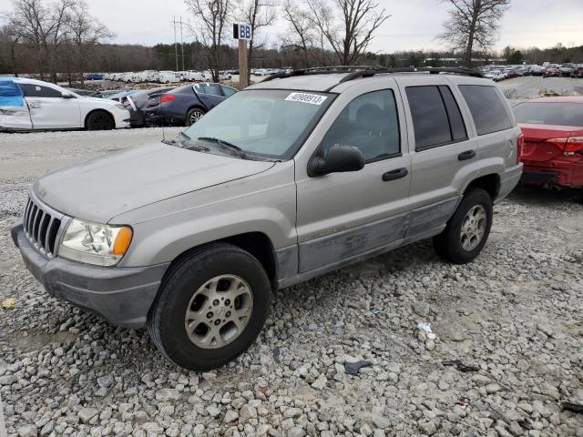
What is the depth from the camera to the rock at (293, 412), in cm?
272.5
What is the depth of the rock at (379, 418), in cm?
269.7
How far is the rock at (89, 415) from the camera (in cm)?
266.2
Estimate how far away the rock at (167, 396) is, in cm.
284.4
